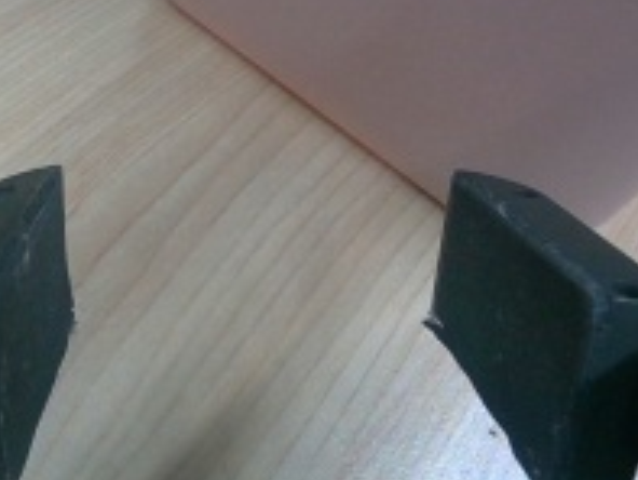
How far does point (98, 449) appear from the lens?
0.476 ft

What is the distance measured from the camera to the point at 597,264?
3.34 inches

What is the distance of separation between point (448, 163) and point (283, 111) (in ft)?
0.158

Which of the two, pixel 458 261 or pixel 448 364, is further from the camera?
pixel 448 364

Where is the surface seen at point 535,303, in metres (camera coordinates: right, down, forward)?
(0.025, 0.007, 0.089)

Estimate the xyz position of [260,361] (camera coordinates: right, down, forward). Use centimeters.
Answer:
(-1.4, 2.8, 16.3)

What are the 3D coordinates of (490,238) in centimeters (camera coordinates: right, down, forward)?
(2.2, 0.0, 9.8)

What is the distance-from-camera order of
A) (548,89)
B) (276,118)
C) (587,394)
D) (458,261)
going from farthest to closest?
(276,118), (548,89), (458,261), (587,394)

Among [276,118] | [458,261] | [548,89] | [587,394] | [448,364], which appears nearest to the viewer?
[587,394]

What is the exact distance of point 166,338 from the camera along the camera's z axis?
0.160 metres

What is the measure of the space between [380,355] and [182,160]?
7.1cm

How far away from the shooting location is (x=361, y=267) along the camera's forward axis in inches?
7.15

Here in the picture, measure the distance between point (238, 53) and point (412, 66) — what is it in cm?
6.1

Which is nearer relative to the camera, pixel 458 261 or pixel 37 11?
pixel 458 261

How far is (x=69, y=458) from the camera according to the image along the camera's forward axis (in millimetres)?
143

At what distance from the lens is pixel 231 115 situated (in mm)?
196

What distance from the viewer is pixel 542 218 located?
0.096 meters

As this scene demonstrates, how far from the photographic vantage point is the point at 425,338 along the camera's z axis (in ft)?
0.578

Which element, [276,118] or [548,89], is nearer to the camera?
[548,89]

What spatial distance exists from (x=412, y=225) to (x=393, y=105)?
1.26 inches

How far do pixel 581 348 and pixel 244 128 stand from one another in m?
0.130

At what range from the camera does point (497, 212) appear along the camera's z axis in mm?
97

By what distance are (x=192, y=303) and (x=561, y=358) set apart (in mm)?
100
